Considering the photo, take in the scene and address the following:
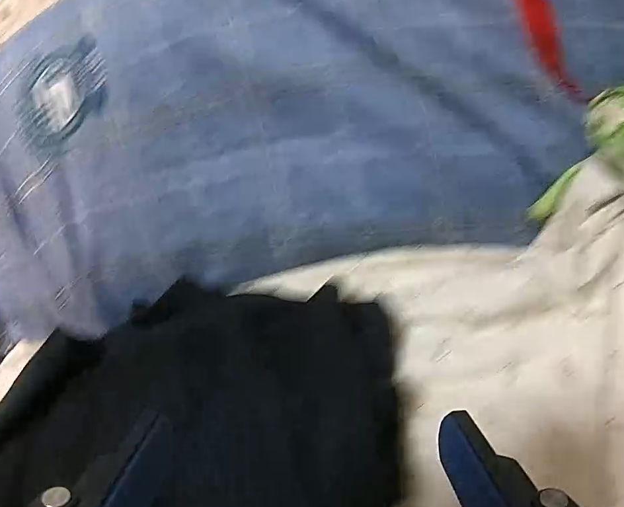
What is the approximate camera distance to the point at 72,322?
1.634 ft

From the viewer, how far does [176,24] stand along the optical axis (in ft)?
1.212

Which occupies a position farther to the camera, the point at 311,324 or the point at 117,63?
the point at 117,63

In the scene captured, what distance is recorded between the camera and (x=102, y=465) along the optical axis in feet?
0.249

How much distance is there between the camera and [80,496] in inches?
2.50

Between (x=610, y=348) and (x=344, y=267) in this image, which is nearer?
(x=610, y=348)

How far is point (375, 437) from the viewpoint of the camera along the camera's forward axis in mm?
229

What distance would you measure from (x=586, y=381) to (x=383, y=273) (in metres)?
0.208

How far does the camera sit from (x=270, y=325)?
0.354 metres

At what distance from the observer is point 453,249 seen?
1.260 feet

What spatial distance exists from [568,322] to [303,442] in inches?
9.18

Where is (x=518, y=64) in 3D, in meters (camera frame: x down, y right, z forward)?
(-0.191, 0.199, 0.330)

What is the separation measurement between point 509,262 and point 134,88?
43.2 cm

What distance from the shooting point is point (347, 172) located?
384 mm

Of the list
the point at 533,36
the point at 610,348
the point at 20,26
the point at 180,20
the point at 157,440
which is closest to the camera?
the point at 157,440

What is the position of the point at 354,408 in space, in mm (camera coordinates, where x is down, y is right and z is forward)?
(101, 28, 250)

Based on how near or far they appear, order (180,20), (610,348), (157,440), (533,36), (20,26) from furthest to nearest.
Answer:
1. (20,26)
2. (180,20)
3. (533,36)
4. (610,348)
5. (157,440)

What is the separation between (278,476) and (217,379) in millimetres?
118

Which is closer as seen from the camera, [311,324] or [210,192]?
[311,324]

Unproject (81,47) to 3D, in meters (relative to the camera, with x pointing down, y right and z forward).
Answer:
(-0.260, -0.272, 0.389)

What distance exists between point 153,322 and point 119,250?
0.098m

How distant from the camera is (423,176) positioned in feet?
1.213

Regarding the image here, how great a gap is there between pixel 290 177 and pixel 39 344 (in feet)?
1.533
